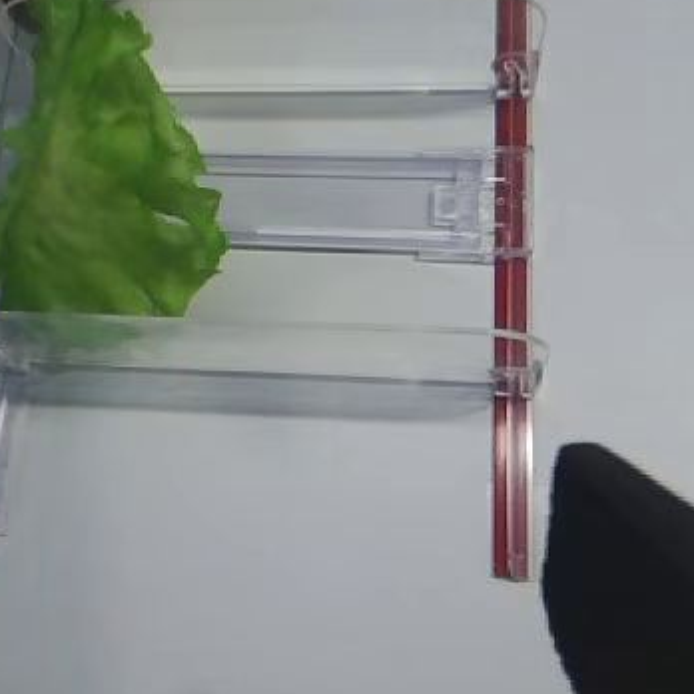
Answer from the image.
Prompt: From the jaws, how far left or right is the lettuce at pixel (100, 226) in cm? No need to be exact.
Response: left by 5

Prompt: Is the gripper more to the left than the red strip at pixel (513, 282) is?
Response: Yep

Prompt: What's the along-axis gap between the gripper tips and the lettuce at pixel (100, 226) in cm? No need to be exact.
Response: 17

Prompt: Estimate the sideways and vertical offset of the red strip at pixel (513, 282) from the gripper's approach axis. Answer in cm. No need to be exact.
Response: right by 8, down by 5

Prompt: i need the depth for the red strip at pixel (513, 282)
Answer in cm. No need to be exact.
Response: 32

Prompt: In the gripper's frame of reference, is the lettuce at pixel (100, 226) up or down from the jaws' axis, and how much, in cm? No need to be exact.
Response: down by 2

